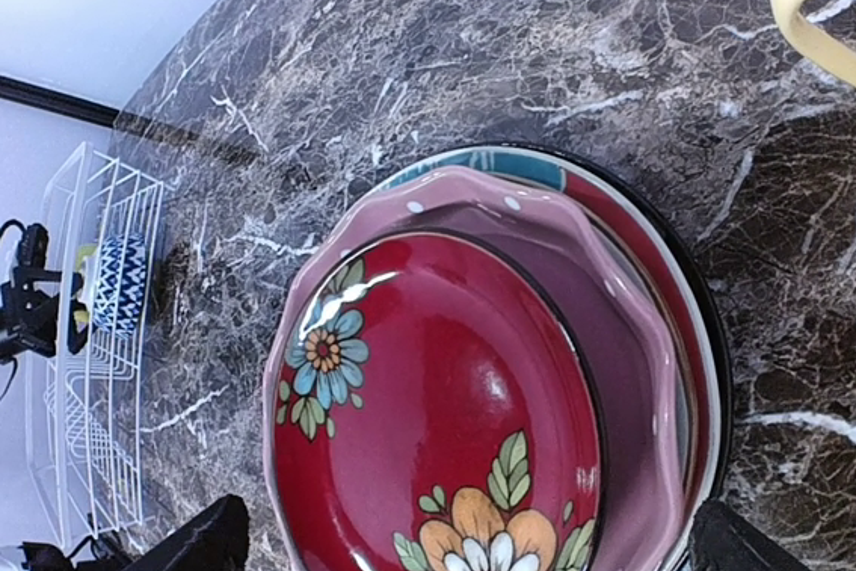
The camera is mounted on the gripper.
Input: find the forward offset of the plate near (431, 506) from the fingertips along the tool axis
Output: I'd say 5.7cm.
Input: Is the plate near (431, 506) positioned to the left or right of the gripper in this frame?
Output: That's left.
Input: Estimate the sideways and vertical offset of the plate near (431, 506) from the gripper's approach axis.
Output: Shift 1.4cm to the left and 6.1cm down.
